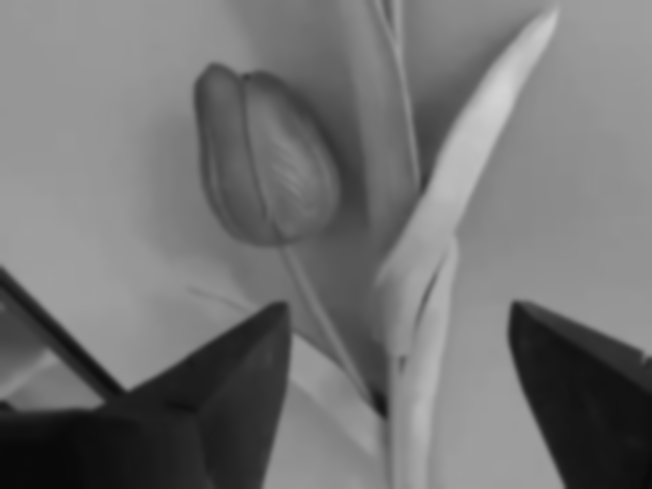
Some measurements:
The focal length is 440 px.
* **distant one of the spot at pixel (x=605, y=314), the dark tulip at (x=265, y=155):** The spot at pixel (x=605, y=314).
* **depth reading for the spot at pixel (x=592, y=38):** 10.1 cm.
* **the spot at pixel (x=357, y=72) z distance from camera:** 10.2 cm.
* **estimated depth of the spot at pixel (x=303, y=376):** 13.6 cm.
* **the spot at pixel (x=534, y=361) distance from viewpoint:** 8.9 cm.
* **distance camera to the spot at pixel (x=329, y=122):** 12.3 cm.
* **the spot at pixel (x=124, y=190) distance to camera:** 14.7 cm.
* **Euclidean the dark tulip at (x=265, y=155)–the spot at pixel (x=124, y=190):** 6.8 cm.
